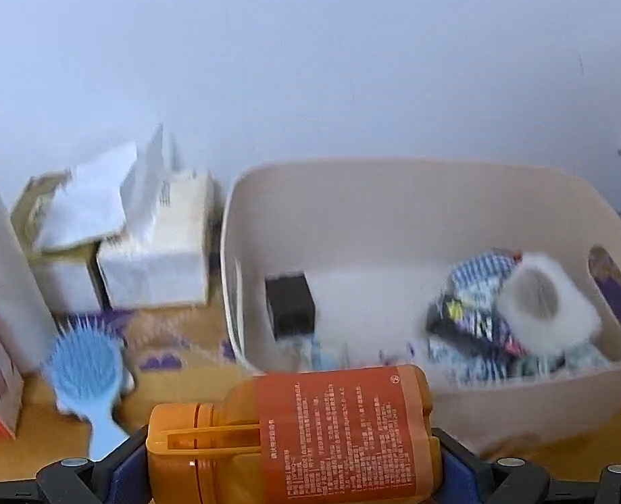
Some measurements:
(1) Say the depth of the spot at (209, 32).
Solution: I'd estimate 0.383 metres.
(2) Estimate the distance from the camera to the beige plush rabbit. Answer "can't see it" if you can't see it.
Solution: can't see it
(3) Range to the spot at (594, 19)?
Solution: It's 0.442 metres away.
(4) Point to the black cube. Answer "can't see it" if you can't see it.
Solution: (289, 302)
